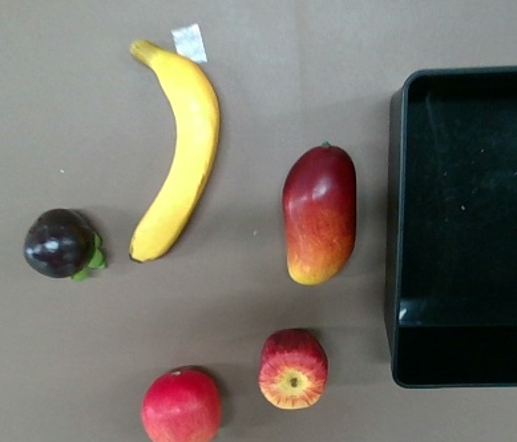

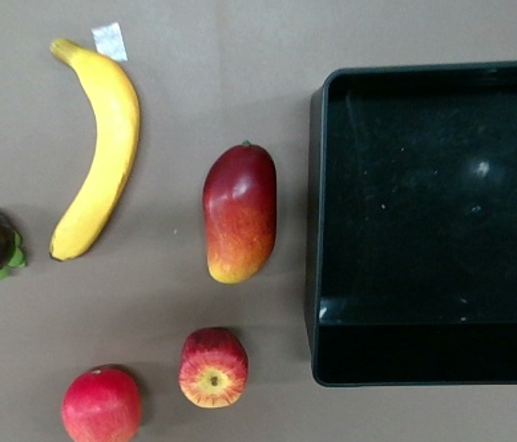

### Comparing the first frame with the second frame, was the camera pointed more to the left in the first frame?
Yes.

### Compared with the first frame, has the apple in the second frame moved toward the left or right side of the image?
Left.

